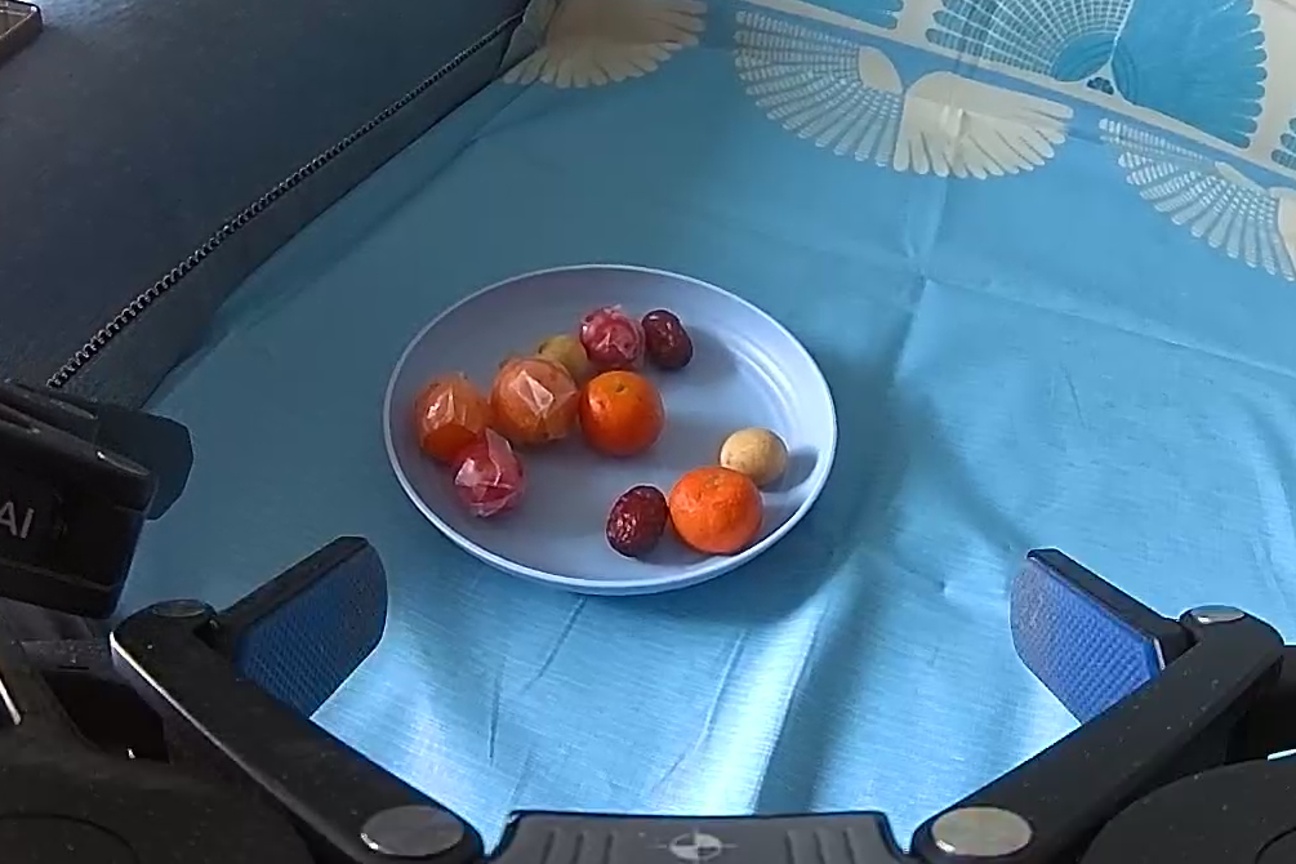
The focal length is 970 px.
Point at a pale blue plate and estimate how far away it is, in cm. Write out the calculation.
Location: (787, 365)
Opposite edges: (384, 430), (837, 430)
Apparent size = 837 - 384 = 453 px
Actual size ≈ 19.2 cm
Distance = focal length · actual size / apparent size = 970 · 19.2 / 453 = 41.1 cm
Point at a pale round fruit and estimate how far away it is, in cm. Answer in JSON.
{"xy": [755, 455], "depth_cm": 39.6}
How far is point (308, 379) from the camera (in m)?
0.42
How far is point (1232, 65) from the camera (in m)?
0.64
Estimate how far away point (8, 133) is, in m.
0.33
